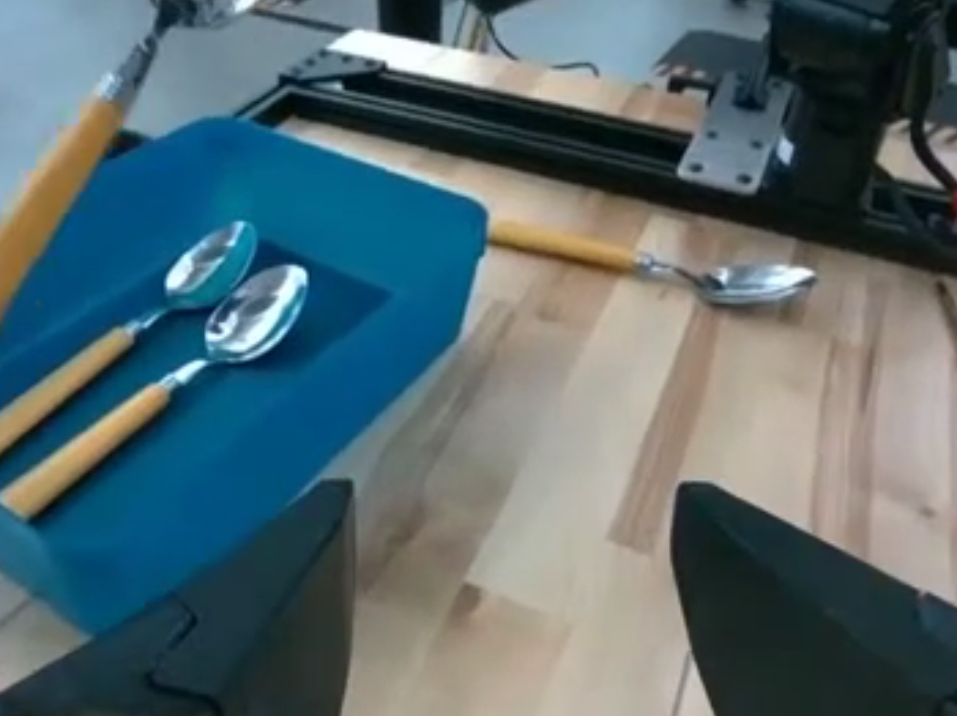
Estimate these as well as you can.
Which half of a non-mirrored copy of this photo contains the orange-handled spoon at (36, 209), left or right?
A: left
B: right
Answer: A
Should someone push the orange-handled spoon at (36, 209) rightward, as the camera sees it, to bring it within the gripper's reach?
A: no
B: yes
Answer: B
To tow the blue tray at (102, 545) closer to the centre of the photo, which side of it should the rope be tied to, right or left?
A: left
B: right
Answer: B
